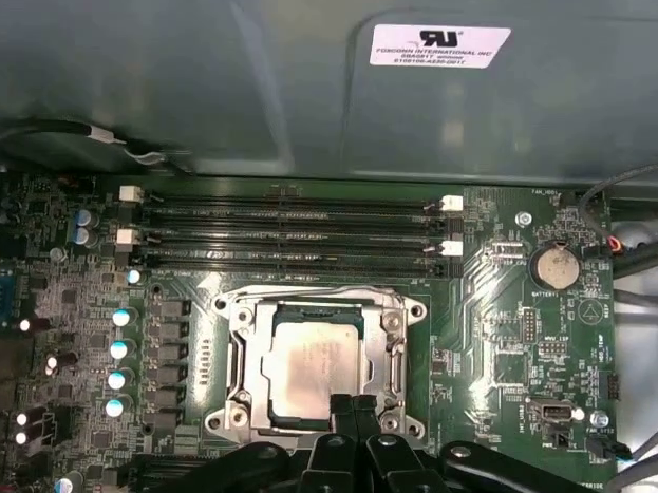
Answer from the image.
What's the as-the-crow-flies distance from the surface at (315,71) to the surface at (170,456)?
=> 0.180 m.
Need depth of the surface at (496,332) from the camera.
=> 0.200 m.
What's the distance between the surface at (192,311) and the surface at (424,92)?
=> 0.144 m.
In terms of depth, which comes first from the camera: the surface at (424,92) or the surface at (135,473)?
=> The surface at (424,92).
What depth would a depth sensor at the camera report for the surface at (244,367)?
=> 0.194 m.
For the log: distance between the surface at (496,332) and the surface at (244,367)?
=> 0.121 m.
Going by depth from the camera, is the surface at (315,71) the nearer one relative to the surface at (192,311)?
=> Yes.
